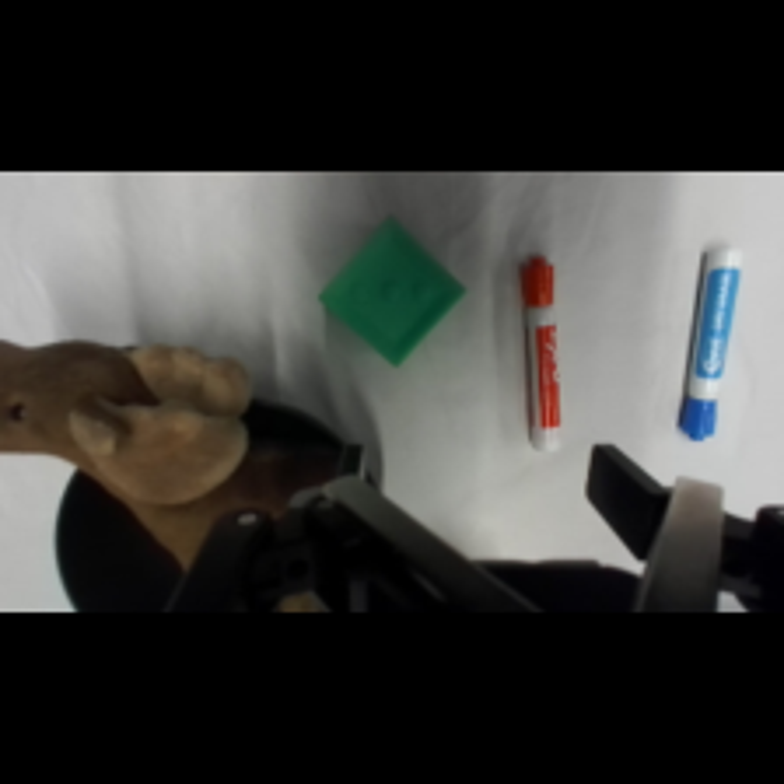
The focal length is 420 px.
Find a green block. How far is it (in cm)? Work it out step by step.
Location: (393, 292)
Edge pixels: (358, 331), (429, 253)
Size in pixels = sqrt((429 - 358)^2 + (331 - 253)^2) = 105 px
Actual size ≈ 5.4 cm
Distance from the camera = focal length * actual size / size in pixels = 420 * 5.4 / 105 = 21.6 cm
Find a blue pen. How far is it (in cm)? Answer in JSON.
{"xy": [722, 267], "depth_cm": 27.6}
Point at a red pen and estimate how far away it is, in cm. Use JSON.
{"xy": [537, 278], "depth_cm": 26.5}
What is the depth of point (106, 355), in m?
0.184
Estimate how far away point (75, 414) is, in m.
0.163
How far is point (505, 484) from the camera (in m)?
0.305
